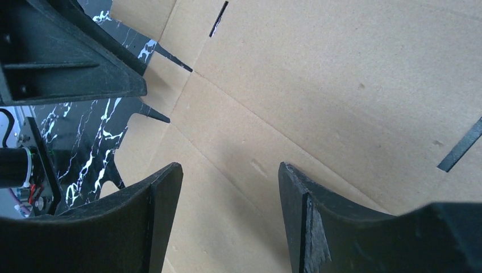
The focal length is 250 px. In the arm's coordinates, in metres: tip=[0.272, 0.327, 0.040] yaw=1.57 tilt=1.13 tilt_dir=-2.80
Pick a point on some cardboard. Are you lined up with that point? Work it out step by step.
Cardboard: at (332, 86)
Where the gripper would land if it went straight down: (248, 168)
Error right in the picture ≈ 0.059 m
Error up in the picture ≈ 0.045 m
Picture right, in the arm's axes = (cos(yaw), sin(yaw)) = (cos(1.57), sin(1.57)) = (0.001, 1.000)
Picture up, in the arm's axes = (-sin(yaw), cos(yaw)) = (-1.000, 0.001)
Move = error right × picture right + error up × picture up = 0.059 × (0.001, 1.000) + 0.045 × (-1.000, 0.001) = (-0.045, 0.059) m
Target = tip + move = (0.272, 0.327) + (-0.045, 0.059) = (0.227, 0.386) m
Distance to move = √((-0.045)² + 0.059²) = 0.074 m
Lined up (within 0.02 m)? 0.074 ≥ 0.02, so no
